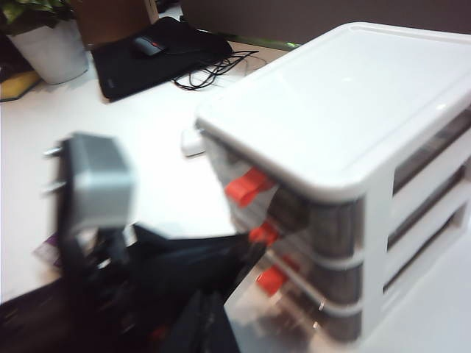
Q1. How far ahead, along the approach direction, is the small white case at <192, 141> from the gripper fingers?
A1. about 35.9 cm

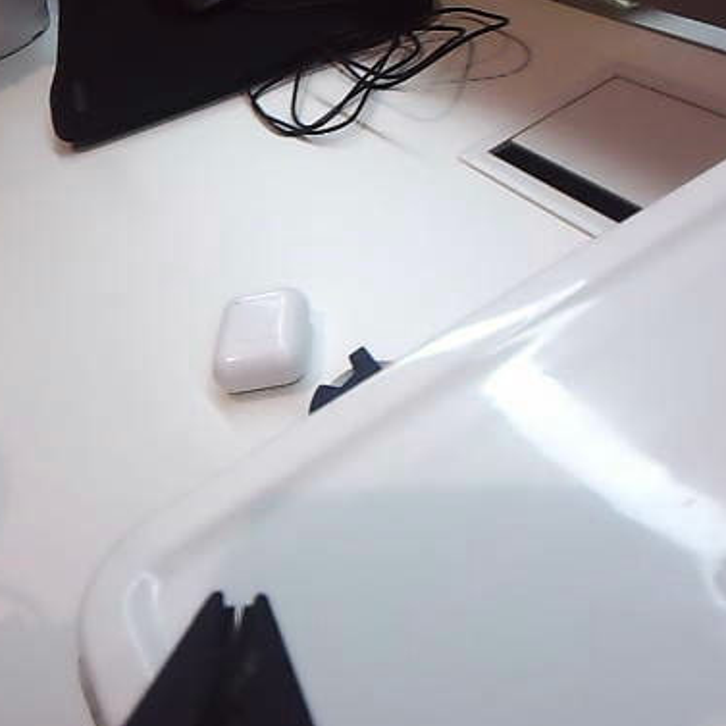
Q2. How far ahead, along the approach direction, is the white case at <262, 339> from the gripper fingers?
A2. about 26.4 cm

